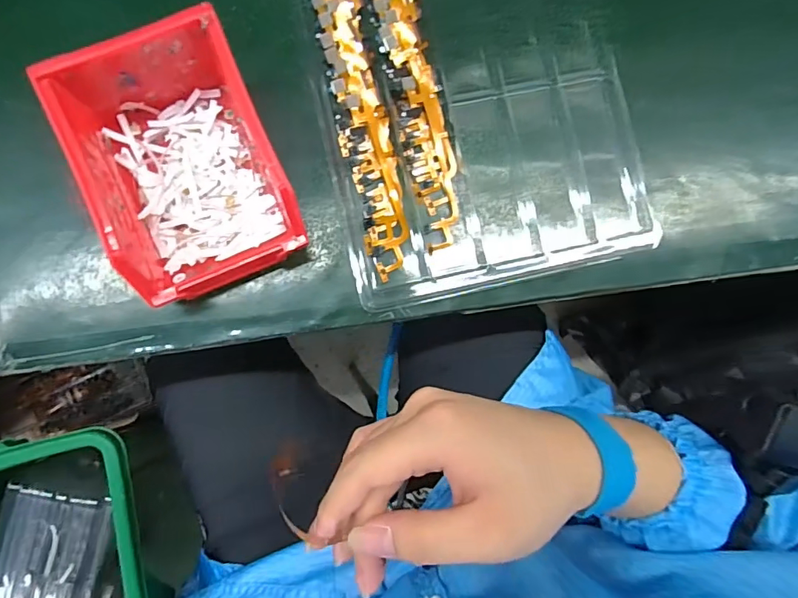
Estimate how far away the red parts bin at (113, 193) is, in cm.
29.4
